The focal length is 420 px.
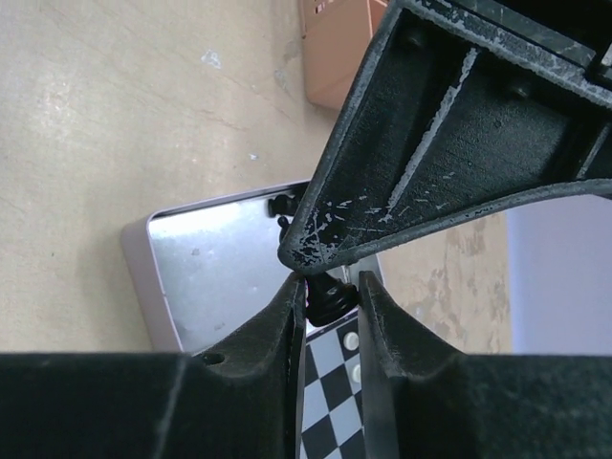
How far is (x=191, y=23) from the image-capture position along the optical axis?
0.342 metres

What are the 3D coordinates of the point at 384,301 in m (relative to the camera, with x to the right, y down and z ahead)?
(0.021, 0.019, 0.108)

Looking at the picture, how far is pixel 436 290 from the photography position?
0.503m

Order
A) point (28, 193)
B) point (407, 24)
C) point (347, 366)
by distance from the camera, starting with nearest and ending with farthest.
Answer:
point (407, 24) < point (28, 193) < point (347, 366)

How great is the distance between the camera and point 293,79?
40.2 cm

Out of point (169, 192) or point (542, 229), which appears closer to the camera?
point (169, 192)

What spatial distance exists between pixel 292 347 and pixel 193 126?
0.274 m

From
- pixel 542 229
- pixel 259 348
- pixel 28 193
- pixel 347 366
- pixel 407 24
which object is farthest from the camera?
pixel 542 229

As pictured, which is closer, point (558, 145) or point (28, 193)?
point (558, 145)

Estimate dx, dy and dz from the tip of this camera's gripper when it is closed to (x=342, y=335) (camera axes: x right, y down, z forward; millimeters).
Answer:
(24, 78, 224)

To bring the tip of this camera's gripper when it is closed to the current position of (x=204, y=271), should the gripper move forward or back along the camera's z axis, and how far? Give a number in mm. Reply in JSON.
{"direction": "forward", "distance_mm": 167}

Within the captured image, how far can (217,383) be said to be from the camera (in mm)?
44

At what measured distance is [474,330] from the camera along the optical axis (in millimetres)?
547

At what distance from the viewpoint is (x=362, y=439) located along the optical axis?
37.0 centimetres

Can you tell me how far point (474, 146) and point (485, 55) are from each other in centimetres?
2.3

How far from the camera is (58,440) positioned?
31mm

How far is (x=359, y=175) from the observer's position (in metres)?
0.117

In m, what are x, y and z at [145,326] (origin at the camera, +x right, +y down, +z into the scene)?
(-0.107, 0.065, 0.286)

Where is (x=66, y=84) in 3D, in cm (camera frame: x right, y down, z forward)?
(-15.4, -9.3, 27.9)

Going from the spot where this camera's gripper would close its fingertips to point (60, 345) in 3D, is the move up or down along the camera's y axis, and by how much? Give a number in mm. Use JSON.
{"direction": "down", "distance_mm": 52}

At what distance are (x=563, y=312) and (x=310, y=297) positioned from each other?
607mm

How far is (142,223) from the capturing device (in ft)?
0.843

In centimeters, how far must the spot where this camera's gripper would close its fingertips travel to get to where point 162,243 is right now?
18.7

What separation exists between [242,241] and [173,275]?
6.2 centimetres

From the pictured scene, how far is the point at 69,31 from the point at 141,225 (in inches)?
5.58

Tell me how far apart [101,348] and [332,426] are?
0.196 metres

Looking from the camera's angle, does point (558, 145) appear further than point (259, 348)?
Yes
